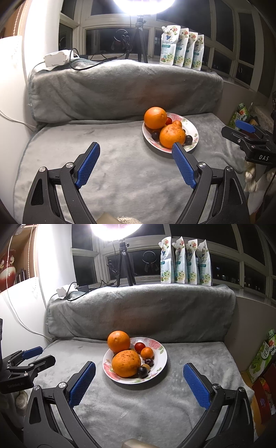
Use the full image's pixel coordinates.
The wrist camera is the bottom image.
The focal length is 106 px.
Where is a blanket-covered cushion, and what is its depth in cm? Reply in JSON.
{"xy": [138, 310], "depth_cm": 31.6}
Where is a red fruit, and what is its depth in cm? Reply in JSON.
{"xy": [139, 346], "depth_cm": 31.6}
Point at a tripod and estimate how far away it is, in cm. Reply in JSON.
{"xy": [125, 265], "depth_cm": 36.0}
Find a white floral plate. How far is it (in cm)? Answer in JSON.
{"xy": [161, 352], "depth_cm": 29.1}
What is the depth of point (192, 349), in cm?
31.0
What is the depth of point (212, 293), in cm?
24.8
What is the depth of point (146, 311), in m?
0.314
